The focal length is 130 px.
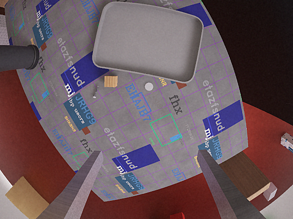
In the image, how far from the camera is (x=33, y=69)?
0.340 m

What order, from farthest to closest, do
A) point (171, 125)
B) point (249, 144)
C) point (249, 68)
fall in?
1. point (249, 144)
2. point (249, 68)
3. point (171, 125)

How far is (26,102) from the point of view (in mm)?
1192

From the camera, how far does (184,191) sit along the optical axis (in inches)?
59.82

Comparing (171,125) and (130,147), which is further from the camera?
(130,147)

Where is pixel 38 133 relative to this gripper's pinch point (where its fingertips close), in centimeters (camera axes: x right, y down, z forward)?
(-139.1, 27.4, 119.9)

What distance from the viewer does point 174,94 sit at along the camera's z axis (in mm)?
363

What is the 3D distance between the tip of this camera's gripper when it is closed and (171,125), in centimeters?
28.7

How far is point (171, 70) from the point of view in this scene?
34.1 centimetres

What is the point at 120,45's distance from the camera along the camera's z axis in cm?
32.4

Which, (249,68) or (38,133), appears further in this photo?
(38,133)

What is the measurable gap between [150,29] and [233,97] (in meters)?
0.320

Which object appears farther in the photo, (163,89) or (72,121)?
(72,121)

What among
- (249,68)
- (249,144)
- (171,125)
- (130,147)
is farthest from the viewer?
(249,144)

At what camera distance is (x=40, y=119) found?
1.298ft

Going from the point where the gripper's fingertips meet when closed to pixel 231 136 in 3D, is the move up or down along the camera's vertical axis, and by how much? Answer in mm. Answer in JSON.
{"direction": "down", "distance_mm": 53}

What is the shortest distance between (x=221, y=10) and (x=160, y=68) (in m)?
0.548

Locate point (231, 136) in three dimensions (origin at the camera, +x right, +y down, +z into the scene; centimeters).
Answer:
(30.0, 9.6, 40.1)

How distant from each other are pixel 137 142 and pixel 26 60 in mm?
452

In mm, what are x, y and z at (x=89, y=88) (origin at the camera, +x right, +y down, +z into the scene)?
(-164, -60, 361)

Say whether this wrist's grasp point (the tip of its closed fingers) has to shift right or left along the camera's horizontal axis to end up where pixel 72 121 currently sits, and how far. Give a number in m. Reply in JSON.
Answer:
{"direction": "left", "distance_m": 0.249}

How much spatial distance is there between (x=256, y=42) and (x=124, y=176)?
2.572ft

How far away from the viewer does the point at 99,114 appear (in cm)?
38.4

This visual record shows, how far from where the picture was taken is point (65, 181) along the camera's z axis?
5.041 ft

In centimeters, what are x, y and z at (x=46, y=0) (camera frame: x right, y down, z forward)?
(-35.8, -39.1, 26.5)

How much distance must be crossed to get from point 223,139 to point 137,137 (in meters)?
0.296

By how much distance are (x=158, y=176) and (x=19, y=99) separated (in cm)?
189.0
